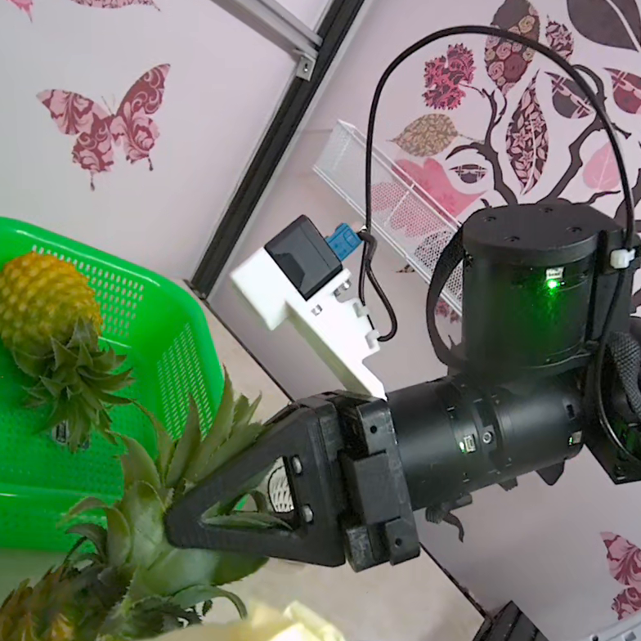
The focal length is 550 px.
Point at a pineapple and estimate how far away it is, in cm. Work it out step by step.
Location: (44, 301)
Edge pixels: (18, 257), (103, 435)
Size in the image = sqrt((103 - 18)^2 + (435 - 257)^2) = 197 px
Physical size ≈ 20.4 cm
Depth = focal length * physical size / size in the image = 550 * 20.4 / 197 = 57.0 cm
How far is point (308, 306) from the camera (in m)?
0.251
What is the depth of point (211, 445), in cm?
26.3
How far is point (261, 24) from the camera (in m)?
0.780
